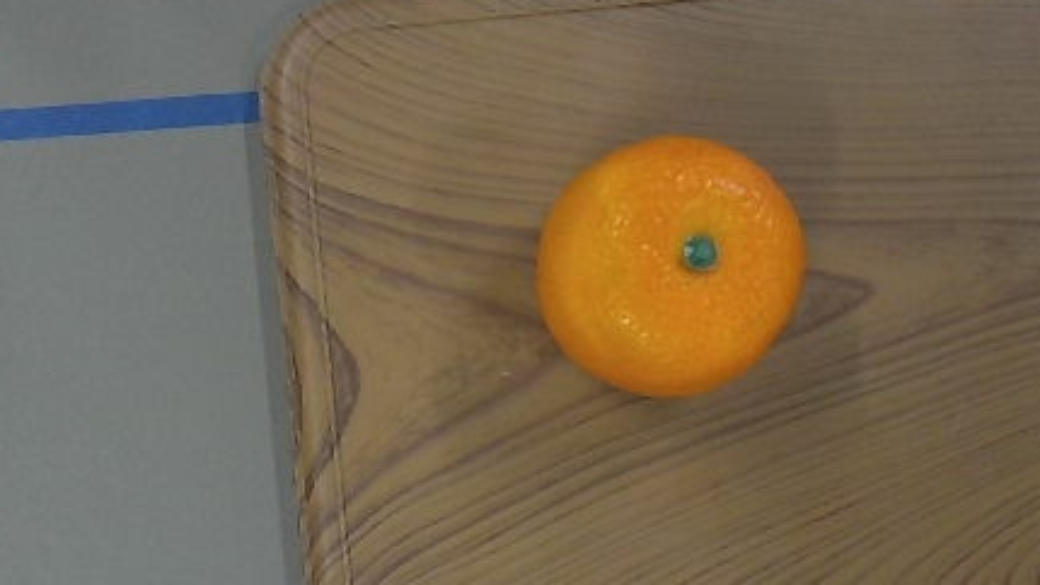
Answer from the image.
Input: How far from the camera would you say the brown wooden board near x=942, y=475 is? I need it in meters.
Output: It's about 0.354 m away.
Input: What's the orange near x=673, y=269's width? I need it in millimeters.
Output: roughly 69 mm
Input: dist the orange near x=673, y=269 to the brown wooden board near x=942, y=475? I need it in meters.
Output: Around 0.129 m.
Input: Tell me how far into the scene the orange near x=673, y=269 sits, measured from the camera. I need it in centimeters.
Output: Its depth is about 30.0 cm.
